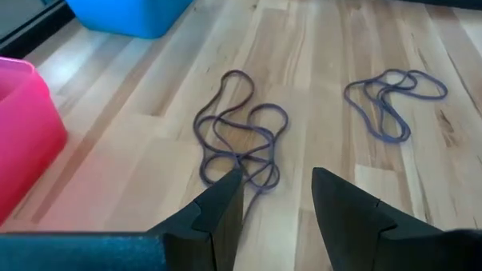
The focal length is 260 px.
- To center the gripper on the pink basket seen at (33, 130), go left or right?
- Left, as far as I can tell.
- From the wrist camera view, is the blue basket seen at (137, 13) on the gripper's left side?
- Yep
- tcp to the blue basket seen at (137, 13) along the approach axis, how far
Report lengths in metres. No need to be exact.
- Around 0.22 m forward.
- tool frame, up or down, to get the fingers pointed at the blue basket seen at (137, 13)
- It's up in the gripper's frame.
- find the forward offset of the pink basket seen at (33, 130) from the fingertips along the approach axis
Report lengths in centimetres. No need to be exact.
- 8 cm ahead.
